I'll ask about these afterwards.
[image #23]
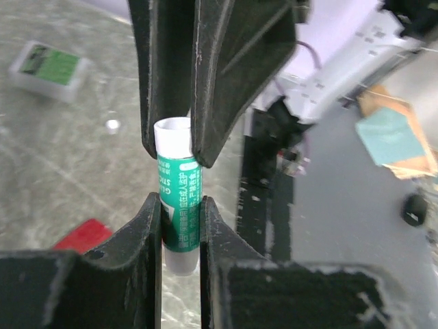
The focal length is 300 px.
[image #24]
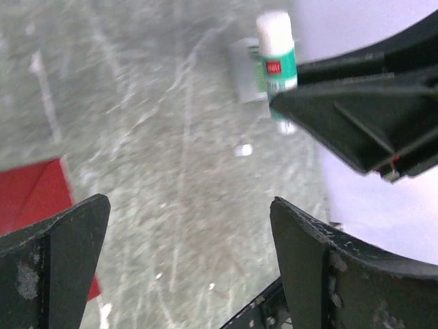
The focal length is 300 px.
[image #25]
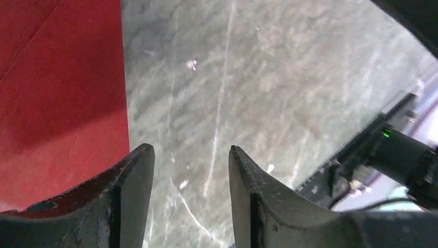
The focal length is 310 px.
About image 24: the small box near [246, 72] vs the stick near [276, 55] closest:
stick
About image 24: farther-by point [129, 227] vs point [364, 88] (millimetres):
205
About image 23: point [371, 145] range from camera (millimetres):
831
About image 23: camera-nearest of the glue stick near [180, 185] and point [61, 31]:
glue stick near [180, 185]
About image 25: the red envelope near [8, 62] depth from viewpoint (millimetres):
121
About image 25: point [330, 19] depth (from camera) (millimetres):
257
